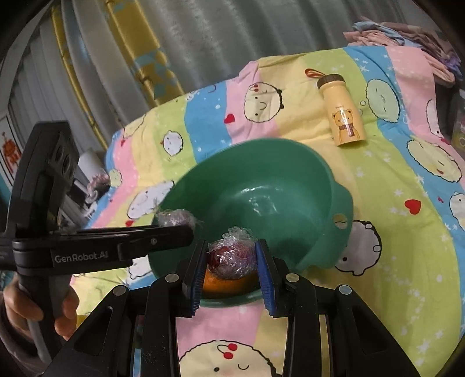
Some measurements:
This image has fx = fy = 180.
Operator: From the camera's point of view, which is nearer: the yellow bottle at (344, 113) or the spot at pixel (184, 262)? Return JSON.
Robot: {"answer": "spot at pixel (184, 262)"}
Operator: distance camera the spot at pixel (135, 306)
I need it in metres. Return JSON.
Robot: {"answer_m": 0.060}
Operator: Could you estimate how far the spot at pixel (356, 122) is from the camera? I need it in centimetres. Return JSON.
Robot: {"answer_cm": 23.7}
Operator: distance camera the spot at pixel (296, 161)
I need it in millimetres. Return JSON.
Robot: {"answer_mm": 203}
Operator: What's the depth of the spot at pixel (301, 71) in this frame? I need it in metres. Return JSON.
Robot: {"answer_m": 0.304}
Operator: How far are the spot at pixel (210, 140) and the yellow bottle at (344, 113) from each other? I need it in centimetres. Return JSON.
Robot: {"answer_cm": 32.6}
